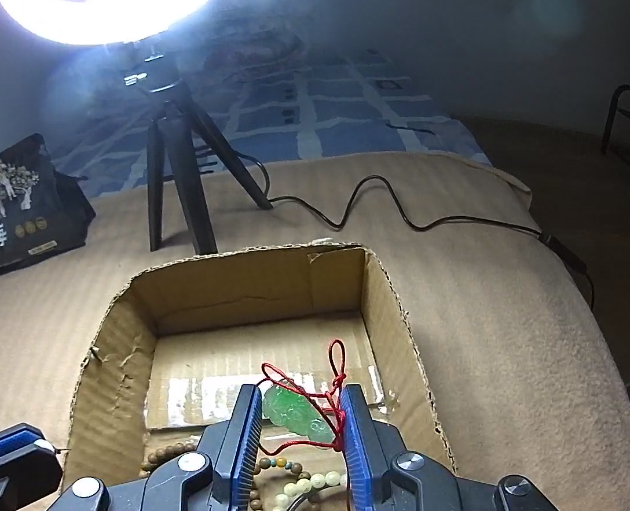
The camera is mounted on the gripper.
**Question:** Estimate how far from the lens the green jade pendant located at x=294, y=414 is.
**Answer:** 114 millimeters

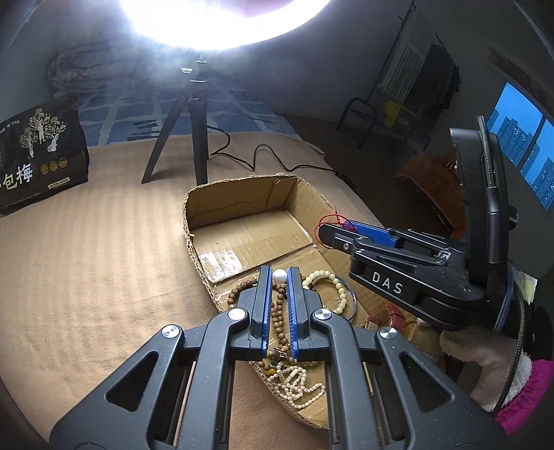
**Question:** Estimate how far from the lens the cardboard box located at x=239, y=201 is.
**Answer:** 270 millimeters

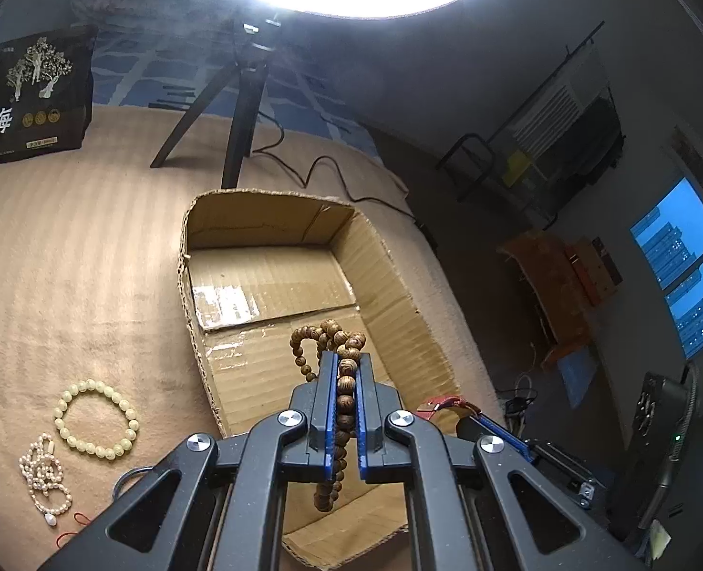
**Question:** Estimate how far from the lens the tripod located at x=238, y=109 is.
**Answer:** 217 millimeters

